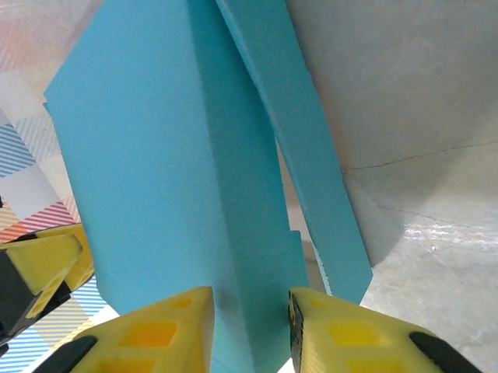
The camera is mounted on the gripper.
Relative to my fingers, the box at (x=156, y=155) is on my left.
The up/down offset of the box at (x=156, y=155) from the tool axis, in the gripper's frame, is 30 mm up.
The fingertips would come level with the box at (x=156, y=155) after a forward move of 46 mm.
